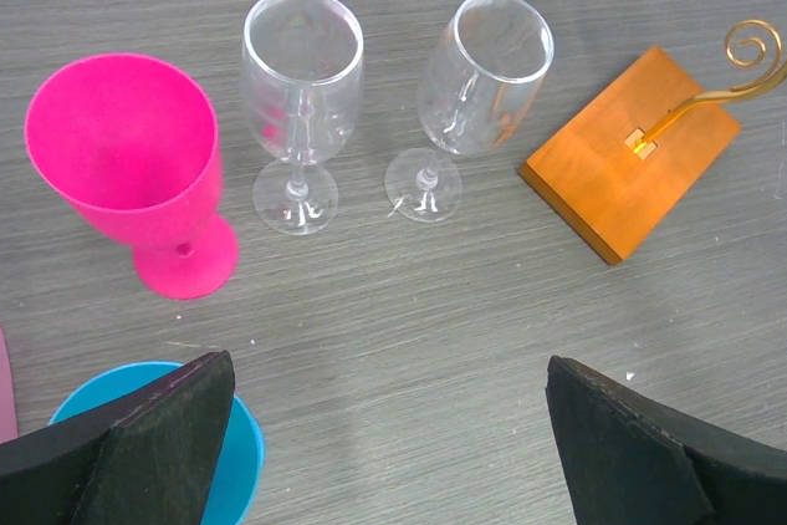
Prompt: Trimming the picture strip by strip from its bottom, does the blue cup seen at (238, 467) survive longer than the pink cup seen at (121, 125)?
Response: no

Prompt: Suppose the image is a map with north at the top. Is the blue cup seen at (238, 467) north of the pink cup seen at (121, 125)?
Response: no

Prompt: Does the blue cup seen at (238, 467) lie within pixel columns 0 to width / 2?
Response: yes

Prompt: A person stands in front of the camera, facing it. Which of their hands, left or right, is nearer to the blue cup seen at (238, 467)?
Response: right

